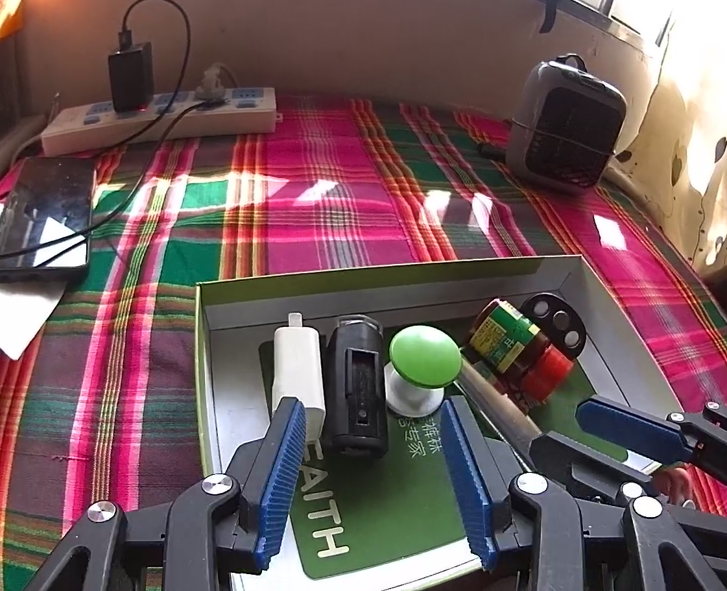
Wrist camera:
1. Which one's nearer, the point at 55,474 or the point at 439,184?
point at 55,474
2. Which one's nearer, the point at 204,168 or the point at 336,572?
point at 336,572
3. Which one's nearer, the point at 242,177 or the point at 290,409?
point at 290,409
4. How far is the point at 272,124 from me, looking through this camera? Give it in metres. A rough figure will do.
0.36
